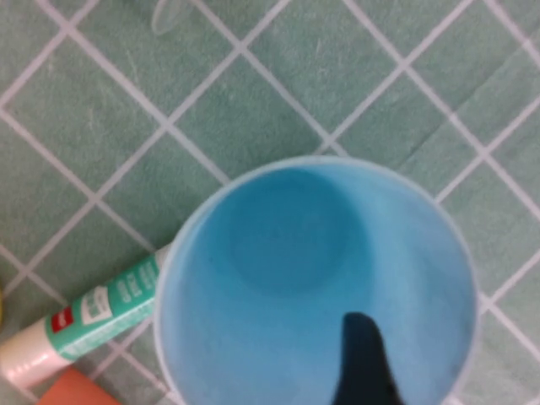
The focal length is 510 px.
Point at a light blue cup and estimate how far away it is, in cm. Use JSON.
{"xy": [308, 240], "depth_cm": 22.1}
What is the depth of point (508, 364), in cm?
24.6
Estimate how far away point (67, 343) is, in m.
0.20
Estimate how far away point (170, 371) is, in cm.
13.3
